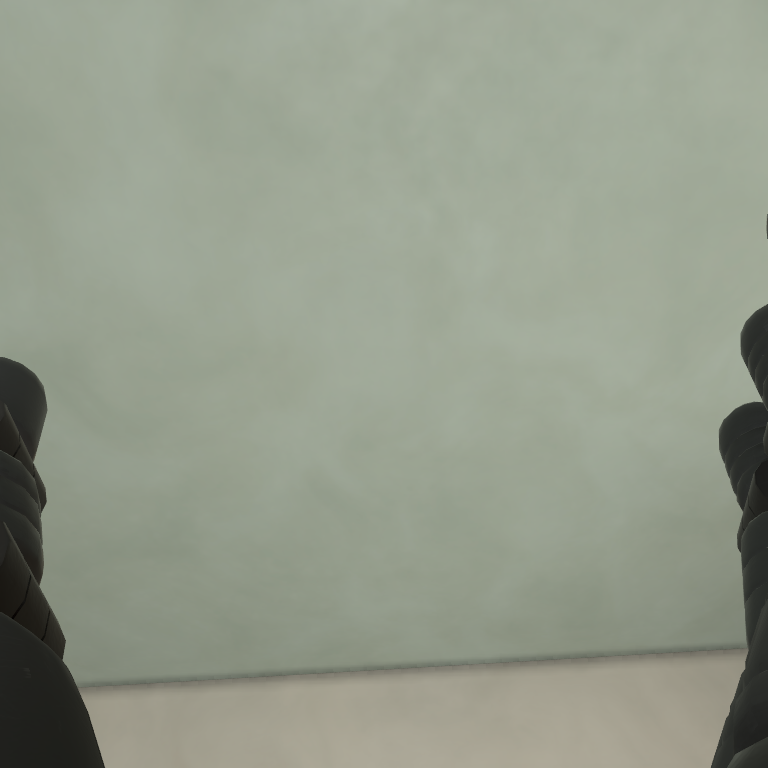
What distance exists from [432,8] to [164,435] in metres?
0.990

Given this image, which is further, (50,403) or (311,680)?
(311,680)

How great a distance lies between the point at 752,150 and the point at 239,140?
867 millimetres

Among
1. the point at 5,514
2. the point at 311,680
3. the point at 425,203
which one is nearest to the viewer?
the point at 5,514

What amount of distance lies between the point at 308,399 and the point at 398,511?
378mm

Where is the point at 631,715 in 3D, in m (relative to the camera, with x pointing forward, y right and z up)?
(1.852, 0.643, -0.861)

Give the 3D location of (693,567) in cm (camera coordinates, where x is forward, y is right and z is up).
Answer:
(179.5, 78.0, -46.2)

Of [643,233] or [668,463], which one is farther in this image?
[668,463]

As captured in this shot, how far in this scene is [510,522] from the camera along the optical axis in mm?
1701

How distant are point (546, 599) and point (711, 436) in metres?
0.614

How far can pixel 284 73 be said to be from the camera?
3.720ft

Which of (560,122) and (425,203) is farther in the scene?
(425,203)

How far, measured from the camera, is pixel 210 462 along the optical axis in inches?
62.53

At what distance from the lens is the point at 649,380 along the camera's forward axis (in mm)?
1472

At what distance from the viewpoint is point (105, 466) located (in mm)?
1592

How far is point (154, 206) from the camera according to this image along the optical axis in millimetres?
1255

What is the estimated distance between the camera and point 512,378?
1467 millimetres

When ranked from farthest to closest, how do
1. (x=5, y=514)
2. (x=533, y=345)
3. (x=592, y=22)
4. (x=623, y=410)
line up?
(x=623, y=410), (x=533, y=345), (x=592, y=22), (x=5, y=514)

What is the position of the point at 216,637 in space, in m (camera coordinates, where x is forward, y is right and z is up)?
(1.939, -0.456, -0.690)

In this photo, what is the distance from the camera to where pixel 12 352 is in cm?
142.3

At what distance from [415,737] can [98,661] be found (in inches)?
35.59

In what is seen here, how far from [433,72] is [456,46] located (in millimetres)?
51

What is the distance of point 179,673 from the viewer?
2.030m
